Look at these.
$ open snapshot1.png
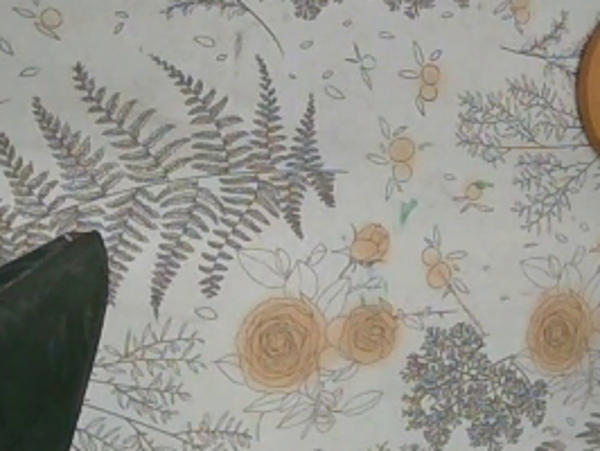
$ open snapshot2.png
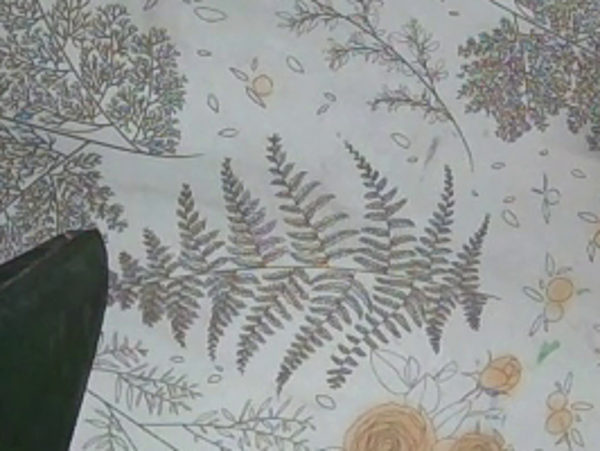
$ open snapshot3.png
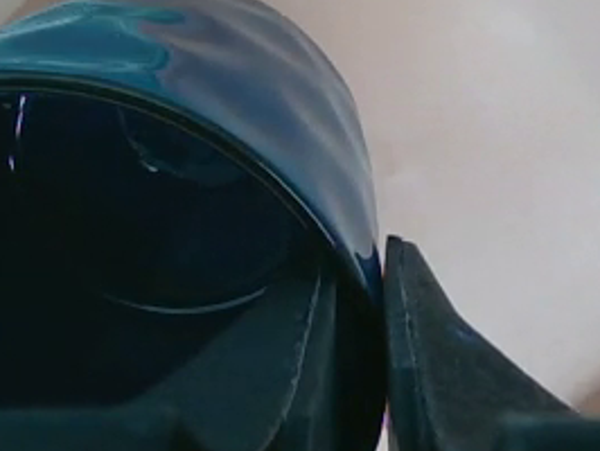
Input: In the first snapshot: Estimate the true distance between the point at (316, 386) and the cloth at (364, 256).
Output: 5.9 cm
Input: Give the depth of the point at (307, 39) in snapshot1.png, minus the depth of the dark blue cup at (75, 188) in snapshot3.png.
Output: 18.4 cm
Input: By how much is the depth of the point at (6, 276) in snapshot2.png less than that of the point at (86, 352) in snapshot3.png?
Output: 5.3 cm
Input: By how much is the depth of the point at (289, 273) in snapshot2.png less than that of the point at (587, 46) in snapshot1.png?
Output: 7.5 cm
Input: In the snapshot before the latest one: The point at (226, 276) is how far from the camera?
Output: 34.1 cm
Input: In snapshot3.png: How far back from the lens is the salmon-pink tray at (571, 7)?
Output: 26.7 cm
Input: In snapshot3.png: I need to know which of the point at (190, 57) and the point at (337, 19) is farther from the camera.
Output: The point at (337, 19)
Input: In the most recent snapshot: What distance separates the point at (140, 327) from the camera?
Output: 18.3 cm
